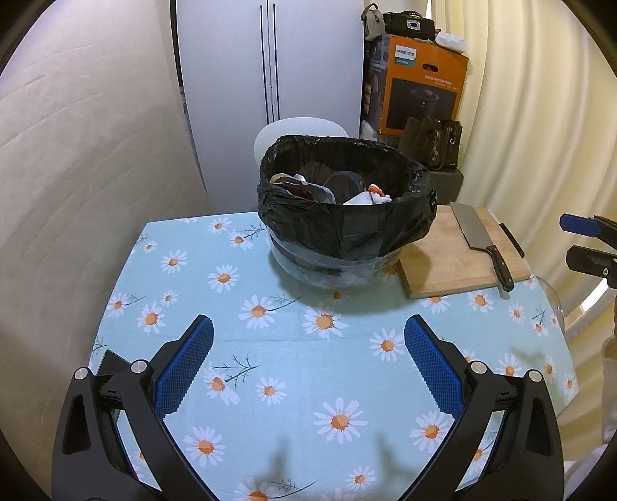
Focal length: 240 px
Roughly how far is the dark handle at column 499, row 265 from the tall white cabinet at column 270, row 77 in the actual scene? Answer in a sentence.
distance from the dark handle at column 499, row 265 to the tall white cabinet at column 270, row 77 is roughly 127.3 centimeters
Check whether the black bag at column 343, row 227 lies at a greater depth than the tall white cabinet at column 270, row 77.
Nope.
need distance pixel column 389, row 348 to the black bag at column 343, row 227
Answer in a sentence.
A string stretched from pixel column 389, row 348 to the black bag at column 343, row 227 would measure 19.7 centimeters.
